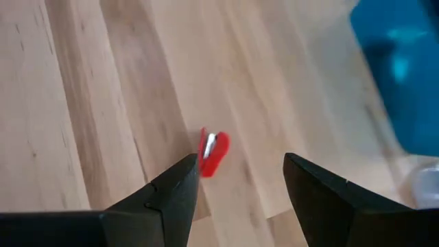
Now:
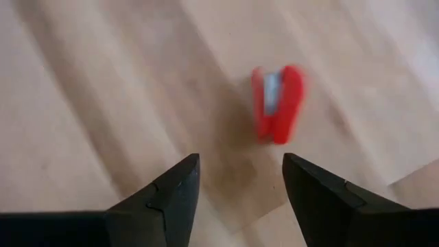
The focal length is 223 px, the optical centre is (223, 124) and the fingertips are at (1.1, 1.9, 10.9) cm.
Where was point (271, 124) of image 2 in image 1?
[204, 165]
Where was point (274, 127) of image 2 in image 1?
[205, 167]
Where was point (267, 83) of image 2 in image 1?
[209, 138]
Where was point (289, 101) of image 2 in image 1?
[217, 153]
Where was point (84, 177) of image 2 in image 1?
[62, 170]
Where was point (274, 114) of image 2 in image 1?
[207, 159]
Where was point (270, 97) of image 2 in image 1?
[208, 147]
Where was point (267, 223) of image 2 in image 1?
[196, 229]
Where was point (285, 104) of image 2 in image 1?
[214, 154]
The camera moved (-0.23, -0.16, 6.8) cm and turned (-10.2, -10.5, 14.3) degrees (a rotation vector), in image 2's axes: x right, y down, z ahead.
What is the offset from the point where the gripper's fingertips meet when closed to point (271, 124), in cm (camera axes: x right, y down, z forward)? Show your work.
Same point in image 1: (204, 165)
Lens distortion: small
Without the rotation = (204, 165) rotated by (10.2, 10.5, -14.3) degrees = (250, 124)
Shift in x = 250 - 271 = -21 px
Pixels from centre = 250 - 223 = 27 px
Depth = (focal length · move right - pixels from centre · move ahead) / shift = (223 · (-0.23) - 27 · 6.8) / (-21) = (-51.29 - 183.6) / (-21) = -234.89 / (-21) = 11.2 cm
Right of the camera = (x - centre x) · depth / focal length = (271 - 223) · 11.2 / 223 = 2.4 cm
Down from the camera = (y - centre y) · depth / focal length = (124 - 124) · 11.2 / 223 = 0.0 cm
Offset = (right, down, depth) - fingertips = (2.4, 0.0, 11.2) - (1.1, 1.9, 10.9) = (1.3, -1.9, 0.3) cm
Would closing now pinch that exact spot? maybe
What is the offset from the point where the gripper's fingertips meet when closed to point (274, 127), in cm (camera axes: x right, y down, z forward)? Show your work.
Same point in image 1: (205, 167)
Lens distortion: small
Without the rotation = (205, 167) rotated by (10.2, 10.5, -14.3) degrees = (252, 125)
Shift in x = 252 - 274 = -22 px
Pixels from centre = 252 - 223 = 29 px
Depth = (focal length · move right - pixels from centre · move ahead) / shift = (223 · (-0.23) - 29 · 6.8) / (-22) = (-51.29 - 197.2) / (-22) = -248.49 / (-22) = 11.3 cm
Right of the camera = (x - centre x) · depth / focal length = (274 - 223) · 11.3 / 223 = 2.6 cm
Down from the camera = (y - centre y) · depth / focal length = (127 - 124) · 11.3 / 223 = 0.2 cm
Offset = (right, down, depth) - fingertips = (2.6, 0.2, 11.3) - (1.1, 1.9, 10.9) = (1.5, -1.7, 0.4) cm
Would closing now pinch that exact spot? maybe
